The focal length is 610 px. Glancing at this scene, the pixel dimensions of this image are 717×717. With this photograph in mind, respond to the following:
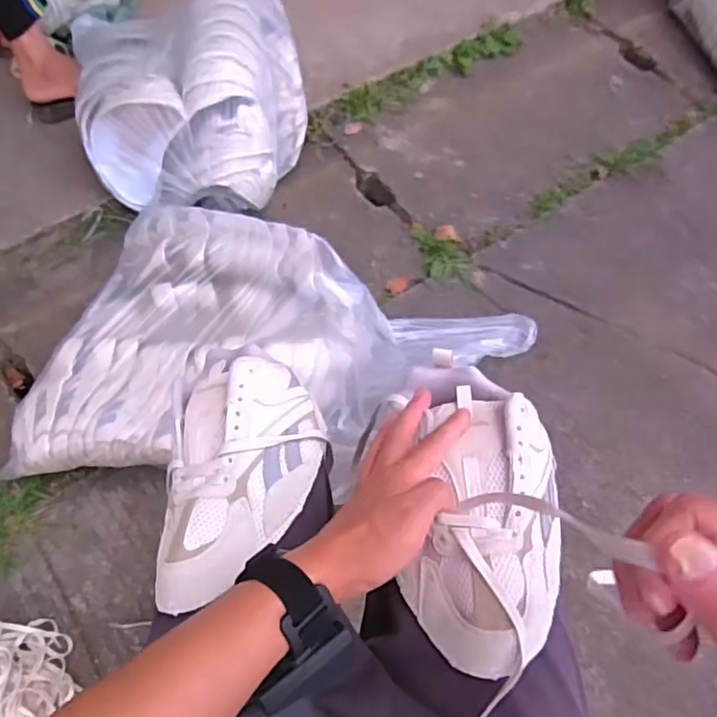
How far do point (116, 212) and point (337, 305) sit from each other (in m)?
0.53

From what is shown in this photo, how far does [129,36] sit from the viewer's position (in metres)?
1.14

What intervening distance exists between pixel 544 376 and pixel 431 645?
80.8cm

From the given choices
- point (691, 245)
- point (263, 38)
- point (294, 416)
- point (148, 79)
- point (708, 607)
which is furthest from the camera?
point (691, 245)

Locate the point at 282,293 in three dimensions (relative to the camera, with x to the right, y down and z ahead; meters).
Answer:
(-0.124, -0.097, 0.955)

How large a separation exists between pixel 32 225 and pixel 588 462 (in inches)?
43.83

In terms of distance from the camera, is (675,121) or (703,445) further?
(675,121)

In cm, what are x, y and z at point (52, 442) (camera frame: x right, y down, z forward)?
(-44.5, 12.3, 82.1)

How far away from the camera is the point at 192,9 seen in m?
1.13

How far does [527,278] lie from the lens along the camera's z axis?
127.3cm

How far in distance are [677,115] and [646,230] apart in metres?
0.38

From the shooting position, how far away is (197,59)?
1.06 metres

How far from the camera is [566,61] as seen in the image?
164.5 cm

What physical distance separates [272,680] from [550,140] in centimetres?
151.2

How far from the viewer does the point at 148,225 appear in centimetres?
101.1

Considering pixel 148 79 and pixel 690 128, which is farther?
pixel 690 128

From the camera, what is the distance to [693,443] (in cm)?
111.0

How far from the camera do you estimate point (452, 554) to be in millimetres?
424

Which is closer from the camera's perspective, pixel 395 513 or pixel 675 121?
pixel 395 513

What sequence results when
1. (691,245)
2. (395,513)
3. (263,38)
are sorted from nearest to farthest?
(395,513) → (263,38) → (691,245)

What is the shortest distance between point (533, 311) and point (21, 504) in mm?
984

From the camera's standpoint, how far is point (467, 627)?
0.40 metres

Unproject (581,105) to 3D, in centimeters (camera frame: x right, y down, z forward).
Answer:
(52.1, -59.3, 162.4)
